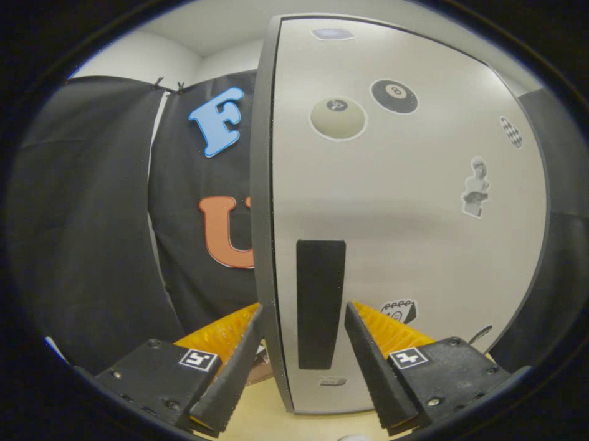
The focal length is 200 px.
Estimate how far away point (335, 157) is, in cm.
13.7
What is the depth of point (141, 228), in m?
0.70
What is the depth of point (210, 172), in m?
0.71
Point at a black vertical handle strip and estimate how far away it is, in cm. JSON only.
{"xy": [320, 298], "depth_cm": 15.3}
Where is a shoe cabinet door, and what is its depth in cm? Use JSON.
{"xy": [405, 205], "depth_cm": 13.6}
